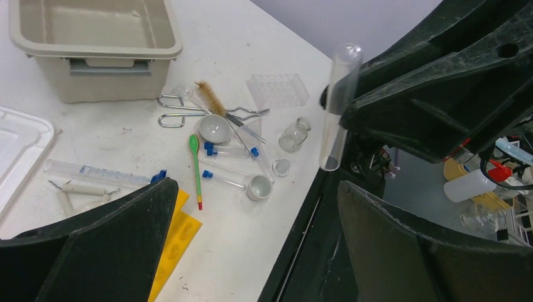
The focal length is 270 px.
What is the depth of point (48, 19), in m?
0.504
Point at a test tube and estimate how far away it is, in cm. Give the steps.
Pixel: (208, 175)
Edge pixels: (203, 173), (245, 189)
Span in the image = √((245 - 203)² + (189 - 173)²) = 45 px
Actual span ≈ 8.5 cm
Depth = focal length × actual span / span in the image = 270 × 8.5 / 45 = 51.0 cm
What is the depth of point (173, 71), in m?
0.588
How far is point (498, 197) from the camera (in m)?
0.707
